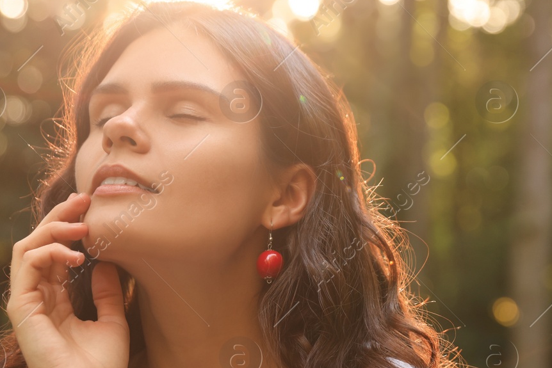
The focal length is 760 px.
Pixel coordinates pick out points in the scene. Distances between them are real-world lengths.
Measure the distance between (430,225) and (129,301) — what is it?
31.2 feet

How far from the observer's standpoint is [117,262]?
2.13 m

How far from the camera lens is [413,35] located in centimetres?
1105

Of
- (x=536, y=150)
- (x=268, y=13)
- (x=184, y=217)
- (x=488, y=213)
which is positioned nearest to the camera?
(x=184, y=217)

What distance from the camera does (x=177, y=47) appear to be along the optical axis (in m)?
2.21

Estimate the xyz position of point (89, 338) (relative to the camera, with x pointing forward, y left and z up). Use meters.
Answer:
(2.12, 0.50, -0.42)

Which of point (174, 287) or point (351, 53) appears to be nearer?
point (174, 287)

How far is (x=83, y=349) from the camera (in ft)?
6.83

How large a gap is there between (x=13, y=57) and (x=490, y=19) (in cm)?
1016

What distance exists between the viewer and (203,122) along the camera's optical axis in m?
2.09

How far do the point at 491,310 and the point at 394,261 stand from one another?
13135mm

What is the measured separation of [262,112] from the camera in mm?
2203

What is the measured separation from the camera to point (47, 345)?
6.63 feet

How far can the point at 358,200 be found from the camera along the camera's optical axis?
2.41 metres

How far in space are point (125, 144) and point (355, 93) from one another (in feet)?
38.7

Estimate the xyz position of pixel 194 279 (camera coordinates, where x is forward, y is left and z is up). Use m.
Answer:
(2.18, 0.23, -0.27)

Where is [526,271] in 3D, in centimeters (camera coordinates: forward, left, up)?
(842, -285, -99)

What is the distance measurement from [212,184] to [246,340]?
0.50 meters

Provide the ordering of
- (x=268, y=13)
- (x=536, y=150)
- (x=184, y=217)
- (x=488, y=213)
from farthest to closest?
(x=488, y=213) → (x=268, y=13) → (x=536, y=150) → (x=184, y=217)

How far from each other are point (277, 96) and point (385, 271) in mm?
639

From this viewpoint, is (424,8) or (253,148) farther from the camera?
(424,8)

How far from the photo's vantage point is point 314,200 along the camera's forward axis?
2.29 meters

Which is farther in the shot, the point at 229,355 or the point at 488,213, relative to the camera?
the point at 488,213
